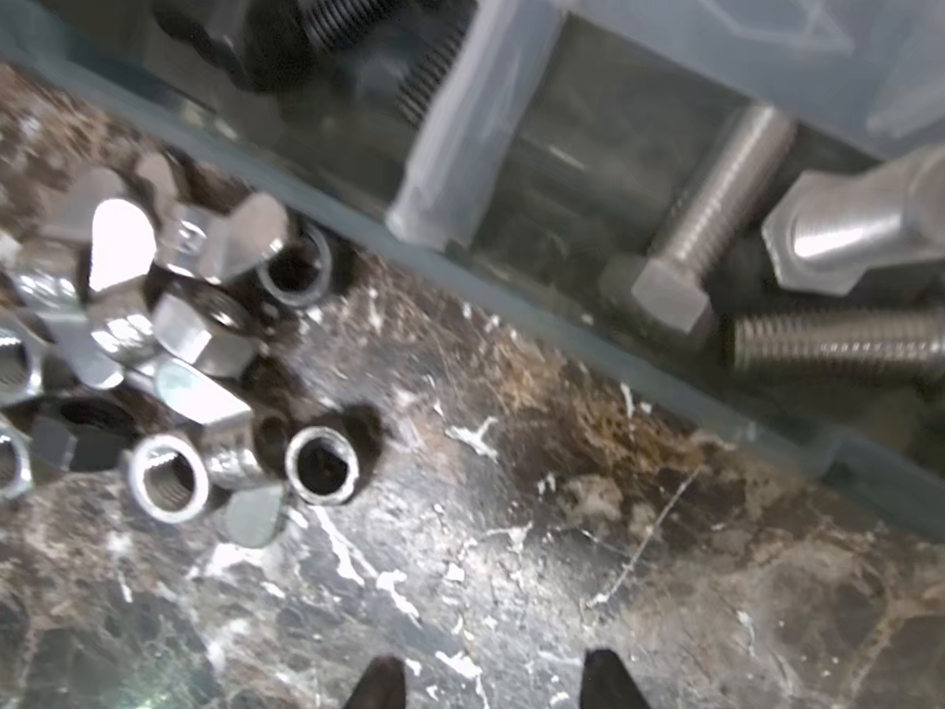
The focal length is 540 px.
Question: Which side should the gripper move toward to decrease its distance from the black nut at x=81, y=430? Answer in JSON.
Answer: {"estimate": "left"}

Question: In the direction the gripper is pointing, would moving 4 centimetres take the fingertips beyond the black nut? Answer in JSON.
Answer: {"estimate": false}

